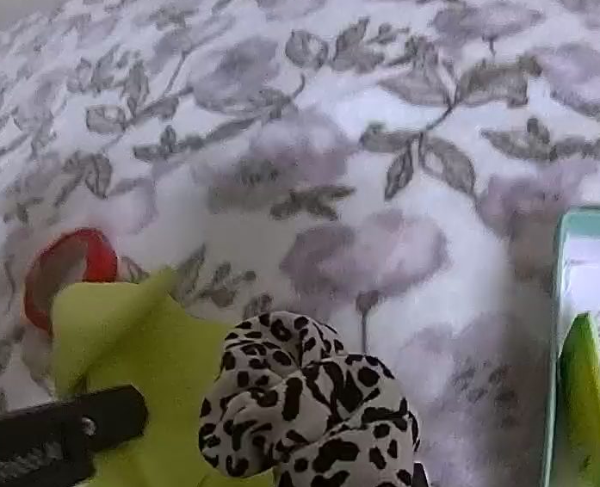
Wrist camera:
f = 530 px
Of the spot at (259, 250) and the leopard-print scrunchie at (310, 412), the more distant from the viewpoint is the spot at (259, 250).
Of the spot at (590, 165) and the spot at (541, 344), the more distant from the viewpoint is the spot at (590, 165).
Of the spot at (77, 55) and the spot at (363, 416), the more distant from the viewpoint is the spot at (77, 55).
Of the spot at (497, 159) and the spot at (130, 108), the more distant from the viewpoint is the spot at (130, 108).
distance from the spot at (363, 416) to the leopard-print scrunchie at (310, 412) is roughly 1.1 centimetres
